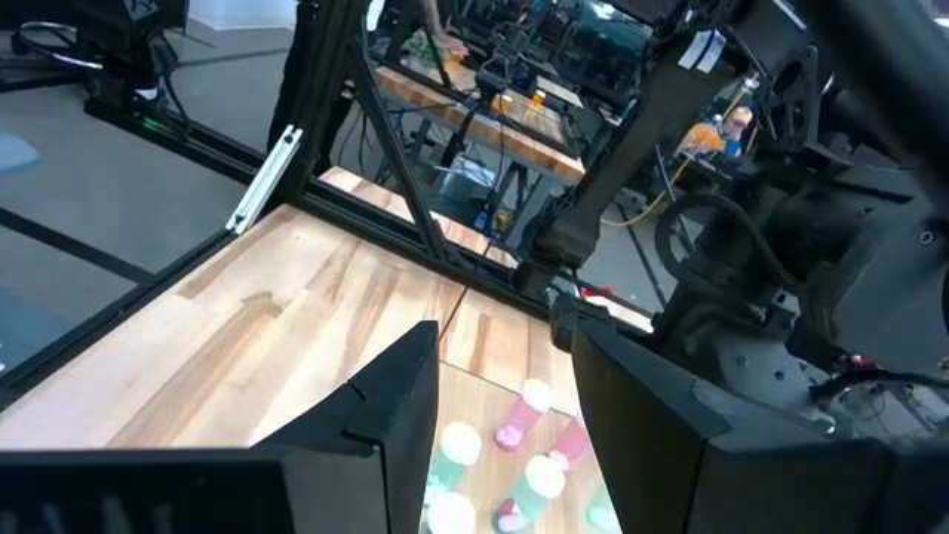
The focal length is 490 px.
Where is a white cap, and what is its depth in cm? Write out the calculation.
Position in the image: (460, 435)
Edges: (454, 460), (466, 425)
Span in the image = sqrt((466 - 454)**2 + (460 - 425)**2) = 37 px
Physical span ~ 2.3 cm
Distance = focal length * physical span / span in the image = 490 * 2.3 / 37 = 30.5 cm
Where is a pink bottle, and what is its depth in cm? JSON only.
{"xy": [531, 405], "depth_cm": 37.5}
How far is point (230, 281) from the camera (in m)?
0.49
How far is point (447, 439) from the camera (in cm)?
30.5
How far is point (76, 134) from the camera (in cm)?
204.3
